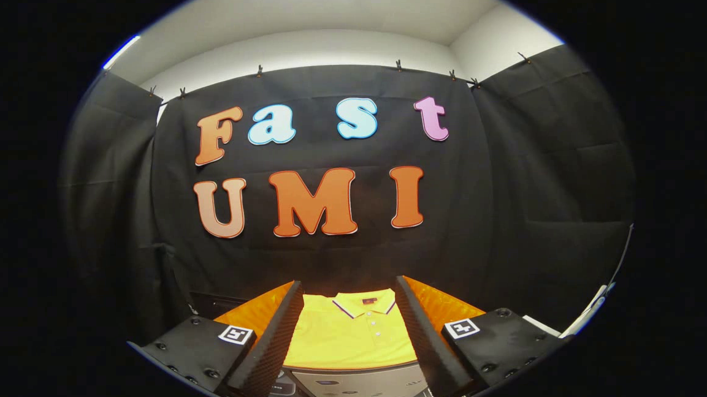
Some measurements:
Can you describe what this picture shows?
A fisheye view from a gripper shows a folded yellow polo shirt between its two jaws, with colorful letters spelling "Fast UMI" on a black curtain behind.
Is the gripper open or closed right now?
Open
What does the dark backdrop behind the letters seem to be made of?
Black fabric
how far away is point <313, 318> from the yellow polo shirt at <350, 334>
Report lengths in cm. Roughly is fine. Leave out the unit.
11
